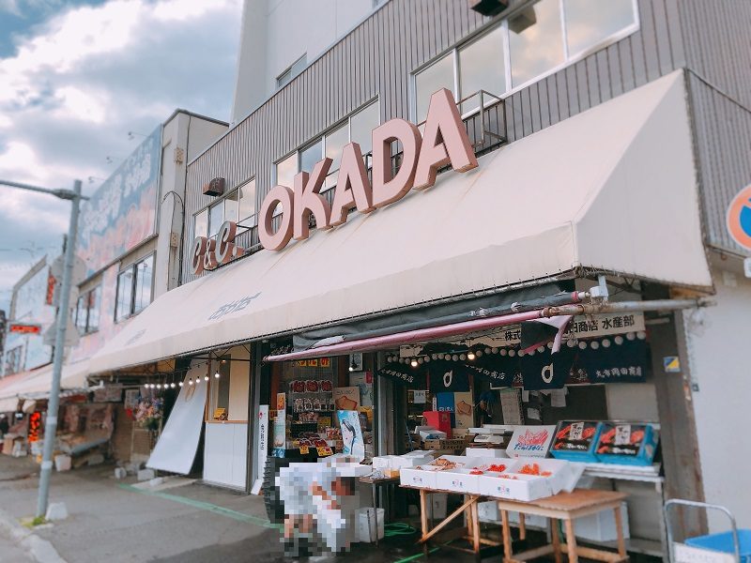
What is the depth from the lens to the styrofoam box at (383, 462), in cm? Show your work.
Opposite edges: (372, 467), (398, 466)
Real size across the view ≈ 39.4 cm
Apparent size = √((398 - 372)² + (467 - 466)²) = 26 px
Focal length ≈ 570 px
Distance = focal length × real size / apparent size = 570 × 39.4 / 26 = 863.8 cm
